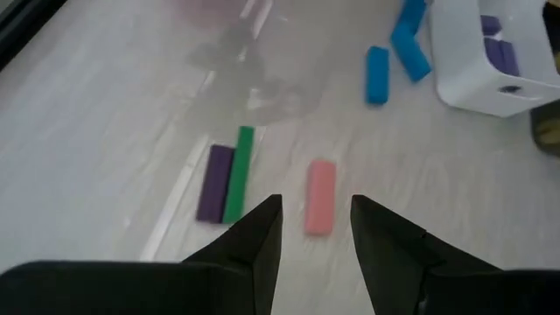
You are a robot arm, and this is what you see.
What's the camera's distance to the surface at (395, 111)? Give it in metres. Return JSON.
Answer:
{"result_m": 0.354}
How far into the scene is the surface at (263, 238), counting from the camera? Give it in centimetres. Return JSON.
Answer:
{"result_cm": 7.1}
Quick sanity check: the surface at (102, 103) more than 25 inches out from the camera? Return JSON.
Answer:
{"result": false}
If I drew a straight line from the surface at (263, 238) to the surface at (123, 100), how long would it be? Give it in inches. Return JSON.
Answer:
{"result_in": 11.1}
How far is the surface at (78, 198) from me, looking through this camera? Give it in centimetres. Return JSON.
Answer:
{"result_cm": 25.2}
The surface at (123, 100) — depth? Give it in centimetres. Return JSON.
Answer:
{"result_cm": 28.9}
